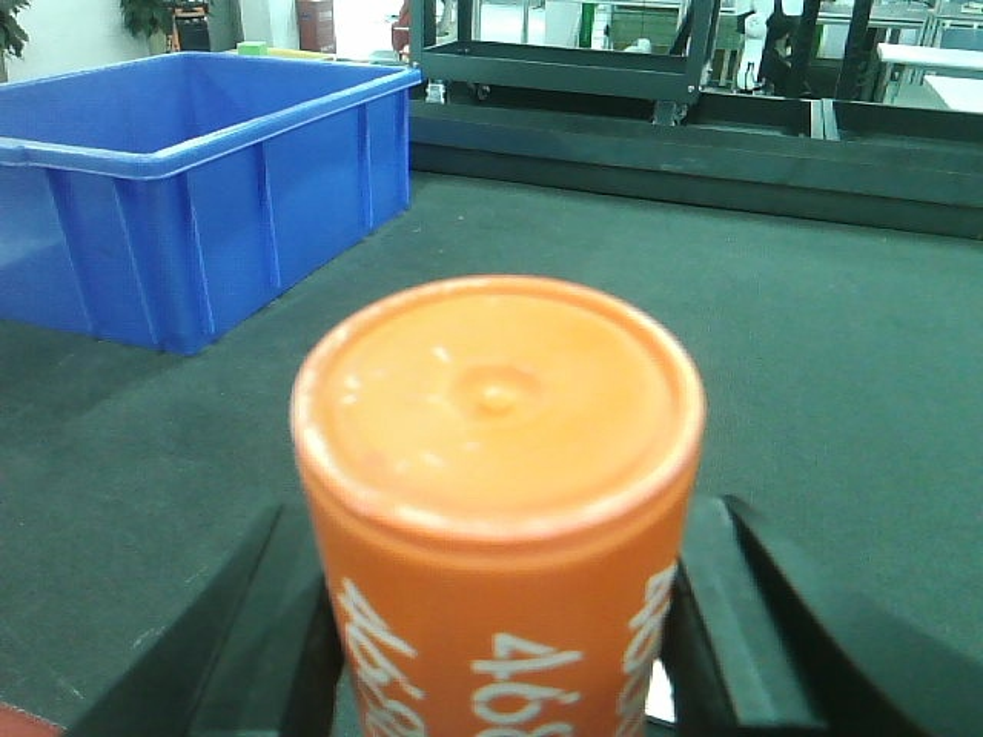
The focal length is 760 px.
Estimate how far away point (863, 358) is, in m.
0.66
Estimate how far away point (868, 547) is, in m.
0.46
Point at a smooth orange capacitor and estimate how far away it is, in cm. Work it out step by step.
Position in the image: (499, 429)
Opposite edges: (311, 506), (685, 506)
Apparent size = 685 − 311 = 374 px
Physical size ≈ 3.8 cm
Depth = focal length × physical size / apparent size = 760 × 3.8 / 374 = 7.7 cm
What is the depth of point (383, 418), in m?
0.08
